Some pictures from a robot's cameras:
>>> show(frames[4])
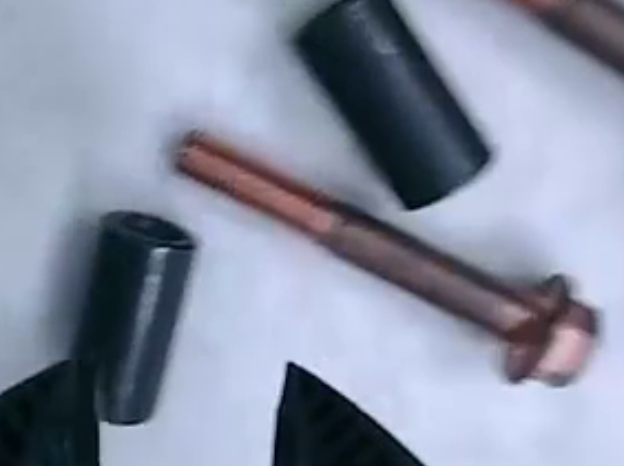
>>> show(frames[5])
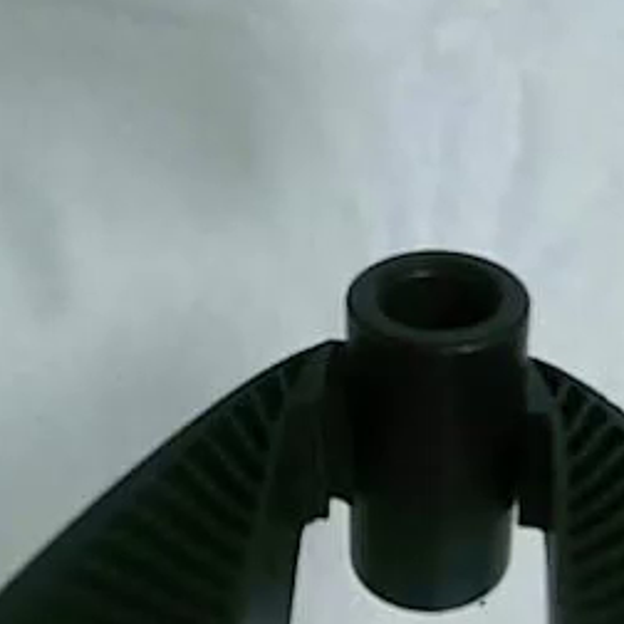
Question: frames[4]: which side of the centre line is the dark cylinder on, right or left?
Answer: Left

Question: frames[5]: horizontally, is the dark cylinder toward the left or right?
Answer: Right

